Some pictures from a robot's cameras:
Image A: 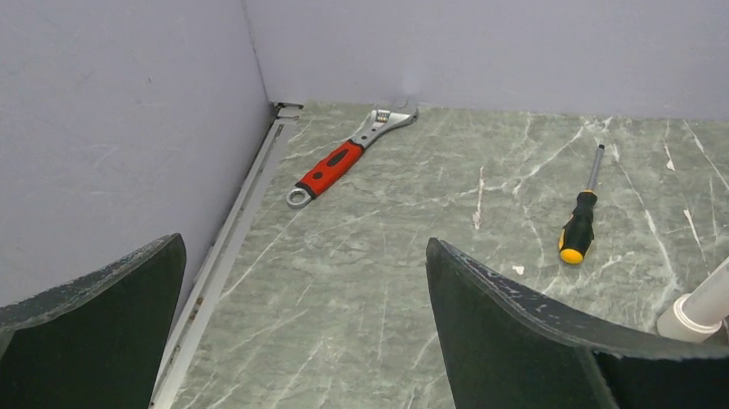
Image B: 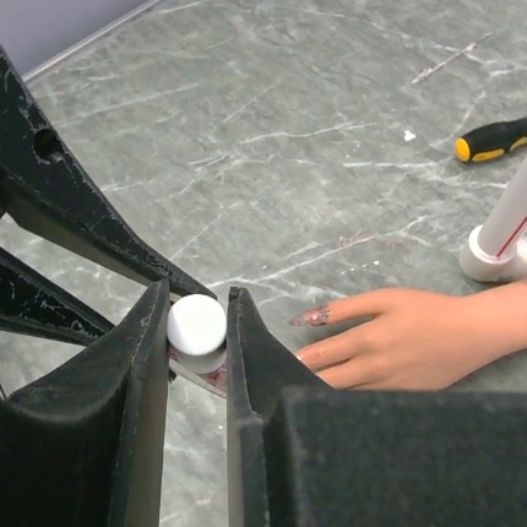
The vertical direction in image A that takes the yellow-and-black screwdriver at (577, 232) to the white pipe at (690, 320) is down.
